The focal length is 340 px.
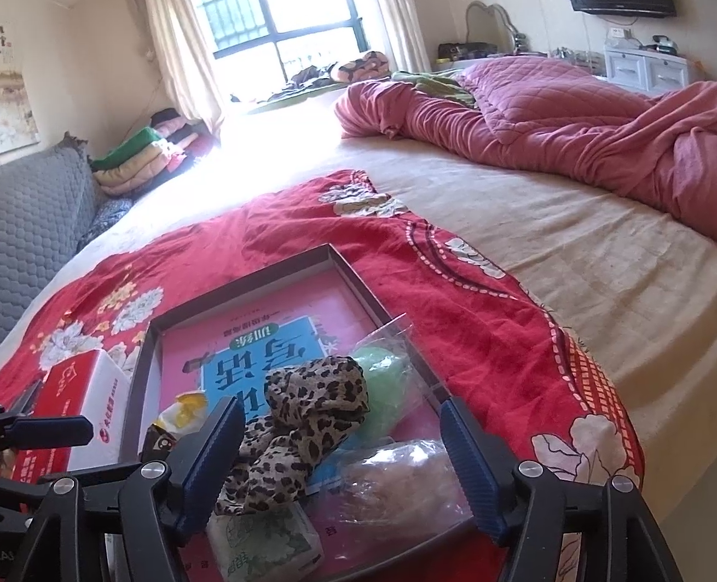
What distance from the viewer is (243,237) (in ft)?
1.737

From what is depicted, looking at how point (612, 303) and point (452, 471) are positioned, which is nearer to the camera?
point (452, 471)

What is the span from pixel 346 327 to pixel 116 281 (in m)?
0.535

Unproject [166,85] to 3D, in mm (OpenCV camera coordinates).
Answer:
(-1479, -1658, 1988)

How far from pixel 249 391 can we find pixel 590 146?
21.66 inches

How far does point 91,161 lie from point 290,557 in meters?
2.233

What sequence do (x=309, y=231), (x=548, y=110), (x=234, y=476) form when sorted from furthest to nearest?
(x=548, y=110) → (x=309, y=231) → (x=234, y=476)

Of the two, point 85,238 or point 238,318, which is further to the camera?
point 85,238

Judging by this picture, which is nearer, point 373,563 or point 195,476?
point 195,476

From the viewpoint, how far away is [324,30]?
2.805 m

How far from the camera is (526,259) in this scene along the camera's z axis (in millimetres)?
307

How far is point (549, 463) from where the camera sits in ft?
0.472

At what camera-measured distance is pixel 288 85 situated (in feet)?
9.461

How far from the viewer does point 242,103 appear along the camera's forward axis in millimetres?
2750

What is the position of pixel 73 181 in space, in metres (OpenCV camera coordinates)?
(-1.448, -0.596, 1.209)

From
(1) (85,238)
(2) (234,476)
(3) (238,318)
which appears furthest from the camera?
(1) (85,238)

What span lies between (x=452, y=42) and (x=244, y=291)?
3.421 m

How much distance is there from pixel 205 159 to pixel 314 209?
1.961 metres

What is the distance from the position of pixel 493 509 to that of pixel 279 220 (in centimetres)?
50.5

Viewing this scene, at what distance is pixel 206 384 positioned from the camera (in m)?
0.267

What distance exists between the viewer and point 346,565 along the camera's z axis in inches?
4.86

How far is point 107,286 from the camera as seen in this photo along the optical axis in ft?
1.767

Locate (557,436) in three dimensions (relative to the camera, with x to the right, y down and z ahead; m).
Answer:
(0.113, 0.080, 0.154)
